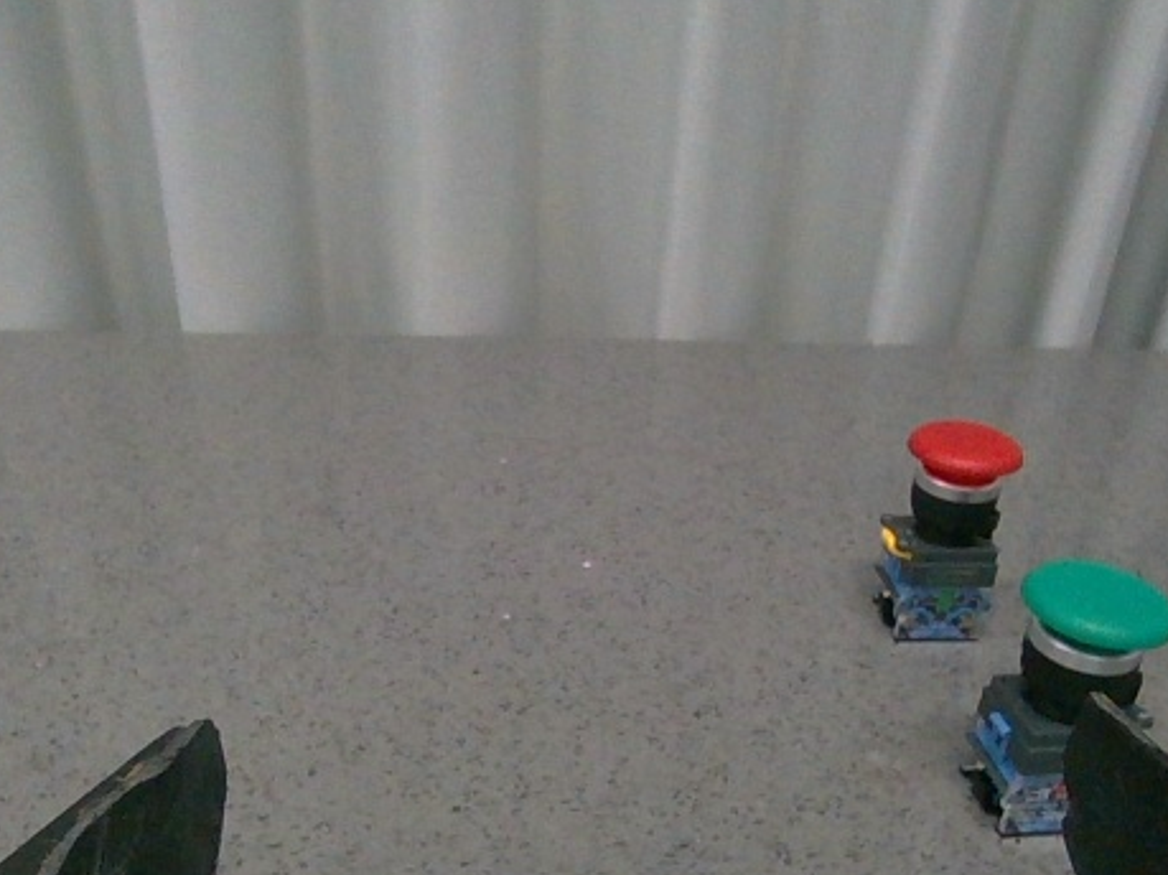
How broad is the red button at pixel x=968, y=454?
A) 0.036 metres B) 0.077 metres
A)
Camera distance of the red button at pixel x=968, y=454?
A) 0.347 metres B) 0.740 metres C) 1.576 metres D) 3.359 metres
A)
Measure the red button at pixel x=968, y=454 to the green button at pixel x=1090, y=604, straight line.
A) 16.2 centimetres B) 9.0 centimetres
B)
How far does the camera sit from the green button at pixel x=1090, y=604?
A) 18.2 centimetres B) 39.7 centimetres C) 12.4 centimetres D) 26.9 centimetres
D)
